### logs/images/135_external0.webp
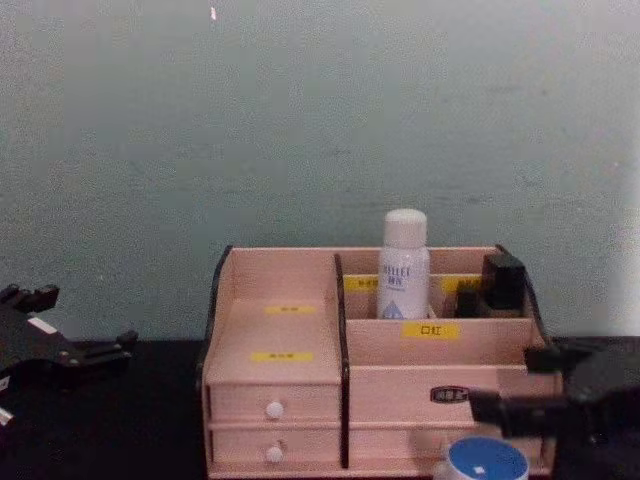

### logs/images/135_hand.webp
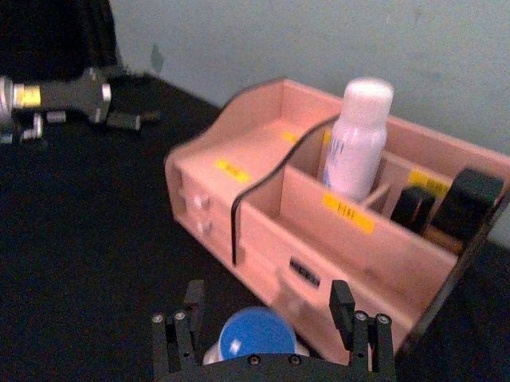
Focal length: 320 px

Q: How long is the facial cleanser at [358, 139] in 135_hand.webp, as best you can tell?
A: The overall length of the facial cleanser at [358, 139] in 135_hand.webp works out to 3.8 inches.
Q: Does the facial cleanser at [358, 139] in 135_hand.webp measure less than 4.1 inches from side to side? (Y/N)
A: Y.
